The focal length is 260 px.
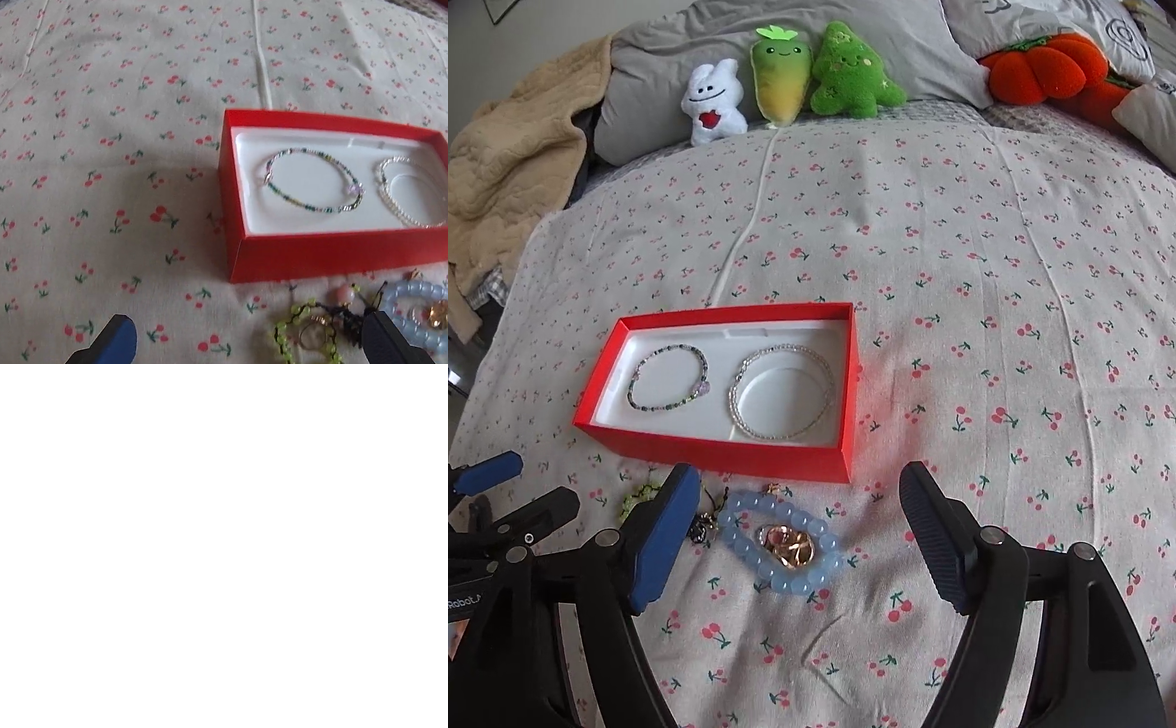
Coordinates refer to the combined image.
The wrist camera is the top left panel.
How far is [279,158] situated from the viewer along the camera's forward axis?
0.20m

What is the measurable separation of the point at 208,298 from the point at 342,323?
8.5 centimetres

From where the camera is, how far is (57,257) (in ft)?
0.60

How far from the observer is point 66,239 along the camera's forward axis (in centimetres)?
18.9

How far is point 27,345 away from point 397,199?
0.874ft

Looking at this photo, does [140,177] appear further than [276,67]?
No

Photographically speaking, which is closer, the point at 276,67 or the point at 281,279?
the point at 281,279

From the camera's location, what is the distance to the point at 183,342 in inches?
6.20

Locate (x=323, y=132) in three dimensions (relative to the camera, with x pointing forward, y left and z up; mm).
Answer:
(210, -69, 36)

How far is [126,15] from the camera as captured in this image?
1.174 ft

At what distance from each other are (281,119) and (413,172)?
4.48 inches

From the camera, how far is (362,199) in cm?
18.7

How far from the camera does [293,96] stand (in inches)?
11.49

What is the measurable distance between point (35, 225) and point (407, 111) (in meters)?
0.37

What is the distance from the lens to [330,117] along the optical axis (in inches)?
8.02

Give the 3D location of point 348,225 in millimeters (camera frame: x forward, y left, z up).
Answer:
(173, -74, -25)

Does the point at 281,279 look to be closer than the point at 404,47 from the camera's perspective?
Yes
